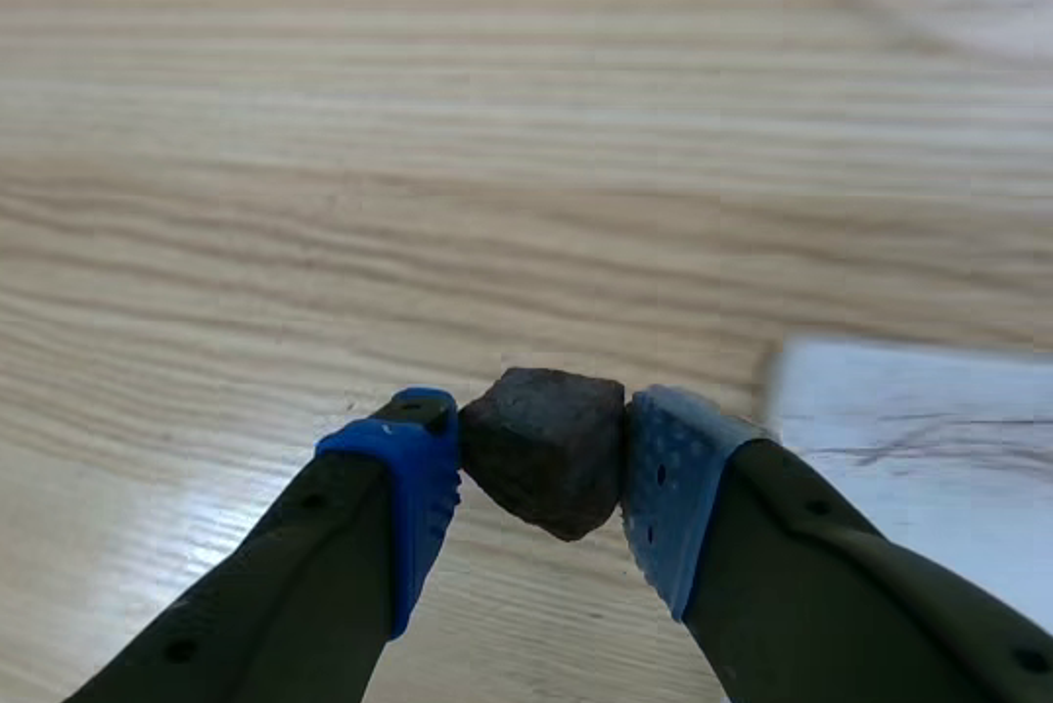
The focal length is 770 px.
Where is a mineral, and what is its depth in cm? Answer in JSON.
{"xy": [545, 445], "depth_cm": 12.7}
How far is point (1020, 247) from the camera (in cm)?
12.1
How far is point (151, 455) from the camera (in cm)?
19.8
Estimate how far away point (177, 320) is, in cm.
18.7
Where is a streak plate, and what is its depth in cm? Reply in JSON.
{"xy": [942, 467], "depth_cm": 12.1}
